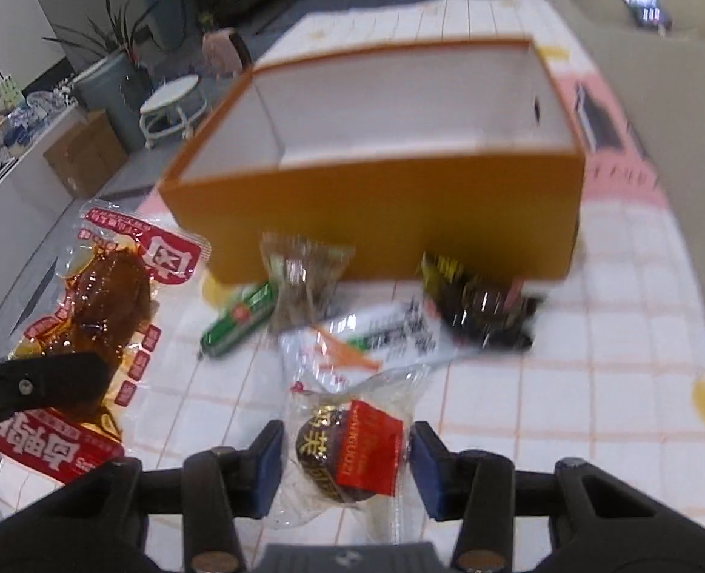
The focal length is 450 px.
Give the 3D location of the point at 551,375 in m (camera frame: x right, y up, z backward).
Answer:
(0.130, -0.056, -0.271)

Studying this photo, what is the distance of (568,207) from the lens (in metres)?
0.266

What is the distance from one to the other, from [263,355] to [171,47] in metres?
2.911

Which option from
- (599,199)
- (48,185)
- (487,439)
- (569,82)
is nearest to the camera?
(487,439)

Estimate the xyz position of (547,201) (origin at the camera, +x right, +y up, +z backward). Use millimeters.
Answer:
(123, 55, -266)

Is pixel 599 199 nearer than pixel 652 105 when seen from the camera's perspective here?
Yes

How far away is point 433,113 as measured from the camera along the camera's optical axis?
1.499 ft

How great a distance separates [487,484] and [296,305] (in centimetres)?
25.0

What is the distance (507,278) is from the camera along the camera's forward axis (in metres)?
0.326

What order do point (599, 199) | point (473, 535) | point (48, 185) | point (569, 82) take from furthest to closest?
point (48, 185) → point (569, 82) → point (599, 199) → point (473, 535)

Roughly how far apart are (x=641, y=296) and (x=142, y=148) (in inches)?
73.31

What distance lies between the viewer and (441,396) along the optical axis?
0.281m

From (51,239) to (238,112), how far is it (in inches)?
56.85

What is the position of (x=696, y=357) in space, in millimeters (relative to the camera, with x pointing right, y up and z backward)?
(241, -43, -249)

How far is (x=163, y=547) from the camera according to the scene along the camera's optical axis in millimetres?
247

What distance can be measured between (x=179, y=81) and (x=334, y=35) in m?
1.078

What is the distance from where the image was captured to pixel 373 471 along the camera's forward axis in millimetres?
124

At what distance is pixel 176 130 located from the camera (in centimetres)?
157.8

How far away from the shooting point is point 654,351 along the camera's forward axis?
0.856 ft

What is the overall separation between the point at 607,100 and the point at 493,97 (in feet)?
0.607

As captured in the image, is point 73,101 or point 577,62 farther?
point 73,101

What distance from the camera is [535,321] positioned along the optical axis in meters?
0.300

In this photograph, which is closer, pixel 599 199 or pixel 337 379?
pixel 337 379
